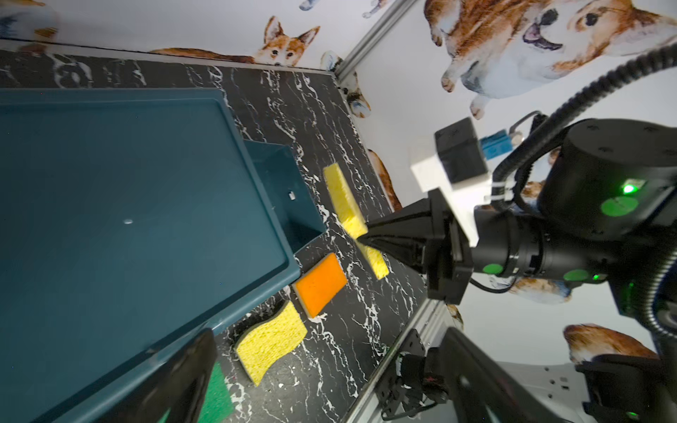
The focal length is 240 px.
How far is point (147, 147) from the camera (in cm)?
17.2
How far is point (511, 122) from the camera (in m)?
0.552
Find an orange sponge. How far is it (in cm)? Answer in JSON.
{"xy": [316, 288], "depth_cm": 46.4}
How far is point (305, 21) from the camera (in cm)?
54.4
